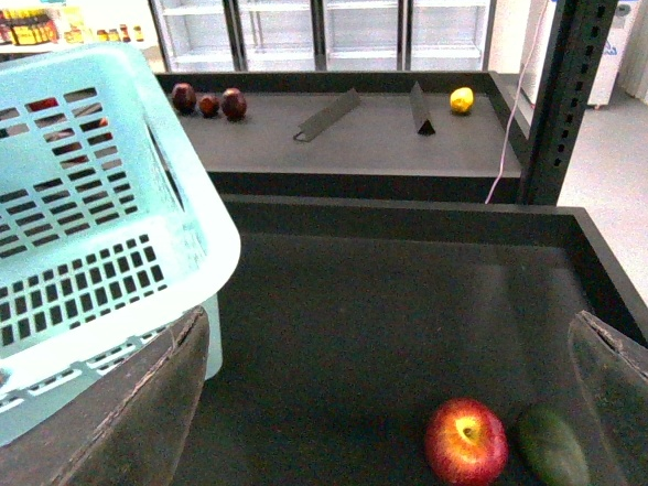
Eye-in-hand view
[request] Please estimate how far the dark fruit at <551, 451> lies ahead of the gripper tips along its pointing axis. Answer in metres.
[reply] approximately 0.18 m
[request] Left/right offset of the apple at <465, 442> with respect to the end effector in metres?
[reply] 0.10 m right
[request] The dark fruit at <551, 451> sideways from the fingers: how far in metres?
[reply] 0.19 m right
[request] How far into the scene is the apple at <465, 442>, counting from the camera in metres?
[reply] approximately 0.42 m
[request] How far vertically does the dark fruit at <551, 451> sit from the gripper's forward line, in the gripper's own frame in metres?
[reply] 0.33 m down
